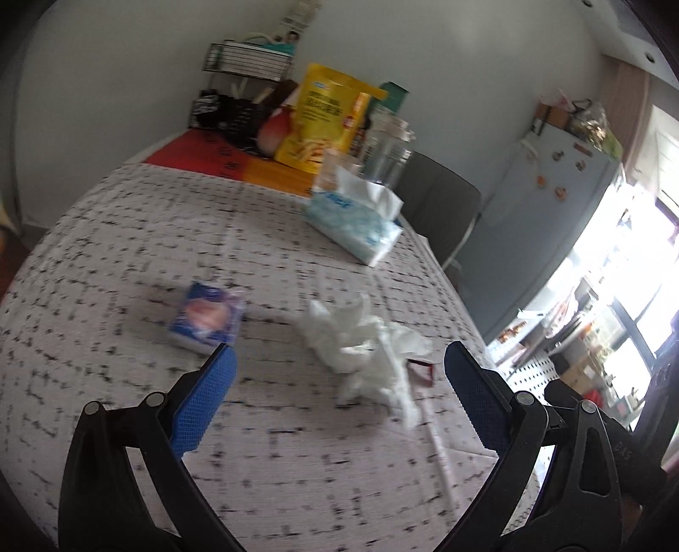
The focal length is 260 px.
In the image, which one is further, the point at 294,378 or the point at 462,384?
the point at 294,378

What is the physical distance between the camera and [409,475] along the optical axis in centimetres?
17.6

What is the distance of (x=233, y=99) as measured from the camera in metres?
0.614

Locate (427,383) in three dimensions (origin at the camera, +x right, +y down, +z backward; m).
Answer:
(0.103, 0.129, -0.273)

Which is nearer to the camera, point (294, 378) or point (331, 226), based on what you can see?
point (294, 378)

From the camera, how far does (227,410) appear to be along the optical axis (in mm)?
170

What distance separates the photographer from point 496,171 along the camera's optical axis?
1085 millimetres

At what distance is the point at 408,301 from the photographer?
0.387m

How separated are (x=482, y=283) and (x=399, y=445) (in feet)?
3.987

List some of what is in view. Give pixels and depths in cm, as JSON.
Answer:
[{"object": "small glossy blue packet", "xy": [208, 316], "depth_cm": 20.3}, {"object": "flat red scrap", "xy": [422, 372], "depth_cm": 28.5}, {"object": "crumpled white tissue", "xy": [360, 340], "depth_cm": 24.9}, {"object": "puffy plastic tissue pack", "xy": [354, 223], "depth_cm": 40.5}, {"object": "desk", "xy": [127, 221], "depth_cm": 26.2}]

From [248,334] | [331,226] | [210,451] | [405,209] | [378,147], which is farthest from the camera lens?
[405,209]

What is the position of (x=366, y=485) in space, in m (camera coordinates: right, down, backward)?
(0.022, 0.175, -0.160)

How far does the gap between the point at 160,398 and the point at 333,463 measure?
16.4 cm

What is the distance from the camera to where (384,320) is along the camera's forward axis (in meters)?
0.330

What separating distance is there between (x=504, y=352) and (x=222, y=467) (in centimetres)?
168.0

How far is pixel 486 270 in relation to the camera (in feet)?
3.899

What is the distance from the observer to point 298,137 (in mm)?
596

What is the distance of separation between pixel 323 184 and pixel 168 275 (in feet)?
1.314
